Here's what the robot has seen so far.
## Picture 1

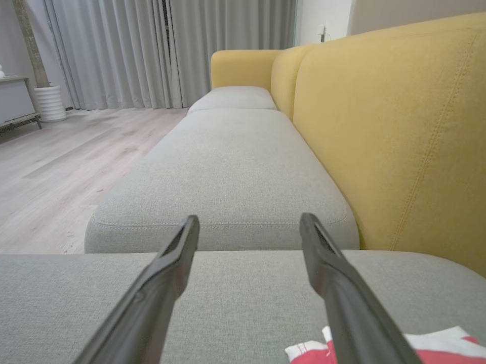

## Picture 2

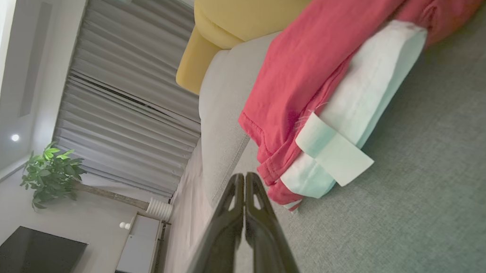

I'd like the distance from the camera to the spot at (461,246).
10.0 cm.

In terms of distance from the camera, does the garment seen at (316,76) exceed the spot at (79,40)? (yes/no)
No.

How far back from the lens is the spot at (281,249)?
6.3 cm.

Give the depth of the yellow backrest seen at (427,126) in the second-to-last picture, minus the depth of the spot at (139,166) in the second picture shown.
-349.8 cm.

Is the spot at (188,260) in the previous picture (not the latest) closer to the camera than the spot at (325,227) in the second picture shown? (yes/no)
Yes.

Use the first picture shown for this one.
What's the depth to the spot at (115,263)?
32.6 cm.

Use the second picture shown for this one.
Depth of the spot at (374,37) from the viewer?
15.2 cm.

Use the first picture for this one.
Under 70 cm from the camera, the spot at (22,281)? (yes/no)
Yes.

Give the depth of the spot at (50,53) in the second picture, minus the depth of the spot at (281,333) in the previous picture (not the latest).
294.6 cm.

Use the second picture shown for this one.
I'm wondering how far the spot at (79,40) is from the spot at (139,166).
197.8 cm.

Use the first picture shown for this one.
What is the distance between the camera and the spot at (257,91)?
213.1 cm.

